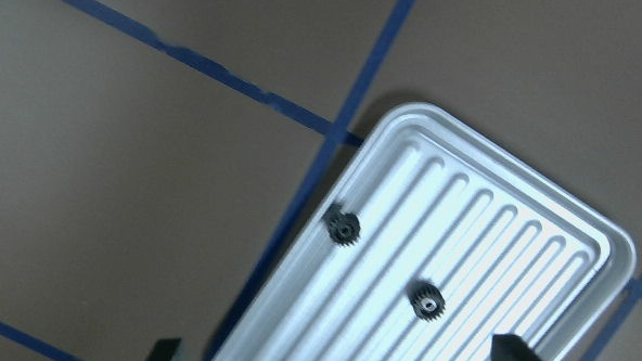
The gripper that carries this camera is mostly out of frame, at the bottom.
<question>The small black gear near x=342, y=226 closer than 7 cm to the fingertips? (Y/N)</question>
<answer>N</answer>
